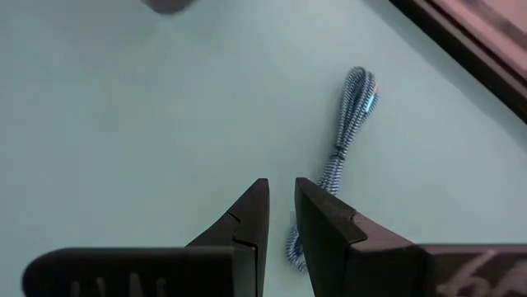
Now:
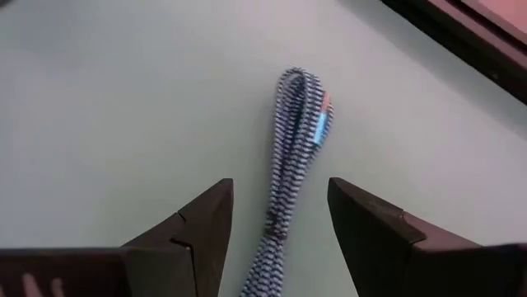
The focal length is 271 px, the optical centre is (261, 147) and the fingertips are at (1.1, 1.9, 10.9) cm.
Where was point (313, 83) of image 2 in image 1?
[370, 77]
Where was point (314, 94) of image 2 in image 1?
[370, 83]
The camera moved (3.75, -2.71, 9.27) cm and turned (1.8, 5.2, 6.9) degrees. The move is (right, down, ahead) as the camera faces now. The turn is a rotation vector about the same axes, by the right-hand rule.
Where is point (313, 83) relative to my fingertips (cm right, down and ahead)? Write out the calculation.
Same point in image 1: (370, 77)
Lens distortion: small, but the point shifts too little to triangulate reliably
Depth by eye ≈ 13.4 cm
Right of the camera = (x - centre x) * depth / focal length = (313 - 261) * 13.4 / 271 = 2.6 cm
Down from the camera = (y - centre y) * depth / focal length = (83 - 147) * 13.4 / 271 = -3.2 cm
From the fingertips = (right, down, depth) - fingertips = (2.6, -3.2, 13.4) - (1.1, 1.9, 10.9) = (1.5, -5.1, 2.5) cm
Between the fingers? no
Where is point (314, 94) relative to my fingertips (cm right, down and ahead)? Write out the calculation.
Same point in image 1: (370, 83)
Lens distortion: small, but the point shifts too little to triangulate reliably
Depth by eye ≈ 13.2 cm
Right of the camera = (x - centre x) * depth / focal length = (314 - 261) * 13.2 / 271 = 2.6 cm
Down from the camera = (y - centre y) * depth / focal length = (94 - 147) * 13.2 / 271 = -2.6 cm
From the fingertips = (right, down, depth) - fingertips = (2.6, -2.6, 13.2) - (1.1, 1.9, 10.9) = (1.5, -4.5, 2.3) cm
Between the fingers? no
